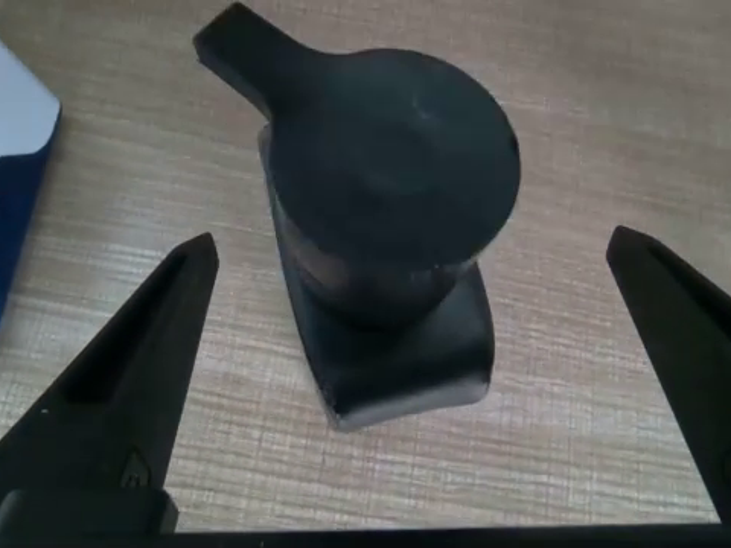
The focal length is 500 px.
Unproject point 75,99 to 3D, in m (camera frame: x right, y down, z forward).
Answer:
(-0.117, -0.070, 0.198)

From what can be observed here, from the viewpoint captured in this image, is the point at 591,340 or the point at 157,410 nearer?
the point at 157,410

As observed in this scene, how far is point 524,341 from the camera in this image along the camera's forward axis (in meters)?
0.183

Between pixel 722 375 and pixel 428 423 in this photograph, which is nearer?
pixel 722 375

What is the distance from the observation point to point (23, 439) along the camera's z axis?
6.8cm

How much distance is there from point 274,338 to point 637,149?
0.172 m

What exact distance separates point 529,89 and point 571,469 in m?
0.156

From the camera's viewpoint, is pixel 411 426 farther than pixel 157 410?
Yes

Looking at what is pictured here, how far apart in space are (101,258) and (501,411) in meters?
0.156

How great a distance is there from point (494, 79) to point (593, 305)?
106mm

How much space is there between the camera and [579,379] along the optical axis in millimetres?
181

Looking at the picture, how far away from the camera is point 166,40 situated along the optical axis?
208 mm

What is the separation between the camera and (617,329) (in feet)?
0.614

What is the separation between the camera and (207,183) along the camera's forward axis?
192 millimetres

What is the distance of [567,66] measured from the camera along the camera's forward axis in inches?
8.65

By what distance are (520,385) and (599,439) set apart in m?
0.034

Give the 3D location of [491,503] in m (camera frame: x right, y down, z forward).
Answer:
(0.043, 0.078, 0.167)

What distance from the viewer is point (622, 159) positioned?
0.683 feet

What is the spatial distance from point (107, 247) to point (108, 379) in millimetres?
120

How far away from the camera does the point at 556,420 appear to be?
17.6 cm

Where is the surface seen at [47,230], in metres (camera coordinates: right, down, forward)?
(-0.118, -0.016, 0.182)
